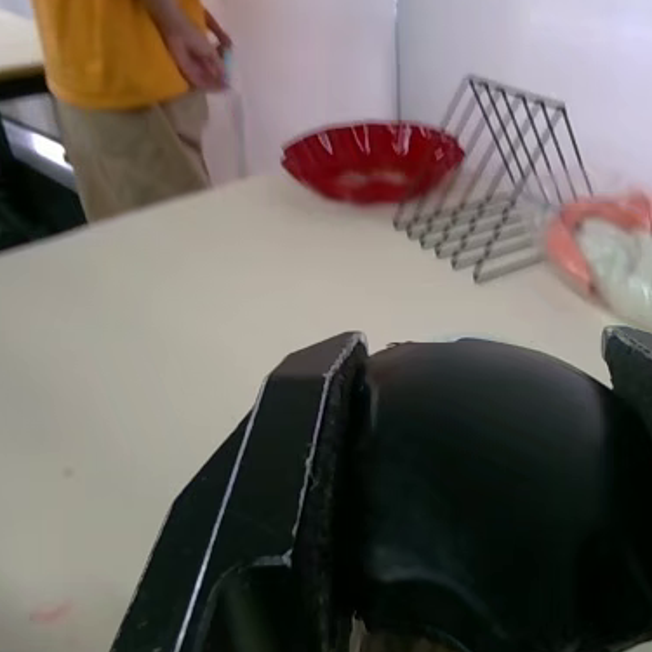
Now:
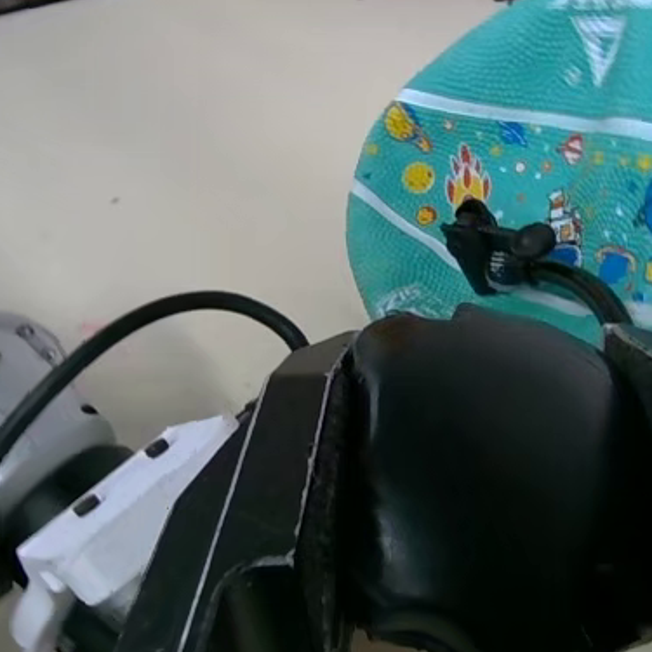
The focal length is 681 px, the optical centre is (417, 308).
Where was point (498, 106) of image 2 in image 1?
hidden
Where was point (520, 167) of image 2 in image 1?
hidden
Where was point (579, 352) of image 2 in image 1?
on the gripper
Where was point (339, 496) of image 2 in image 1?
on the gripper
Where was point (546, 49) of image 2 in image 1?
hidden
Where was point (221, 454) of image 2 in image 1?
on the gripper
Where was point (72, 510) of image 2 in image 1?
out of view
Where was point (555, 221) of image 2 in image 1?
hidden
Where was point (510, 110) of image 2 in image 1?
hidden
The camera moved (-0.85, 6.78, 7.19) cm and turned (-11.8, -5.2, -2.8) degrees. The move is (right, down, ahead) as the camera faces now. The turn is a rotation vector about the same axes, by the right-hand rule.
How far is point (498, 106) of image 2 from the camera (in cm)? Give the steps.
Match in image 1: hidden, so can't triangulate
Depth by eye ≈ 25.6 cm
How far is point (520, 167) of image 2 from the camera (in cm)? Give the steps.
Match in image 1: hidden, so can't triangulate
Depth by eye ≈ 25.7 cm
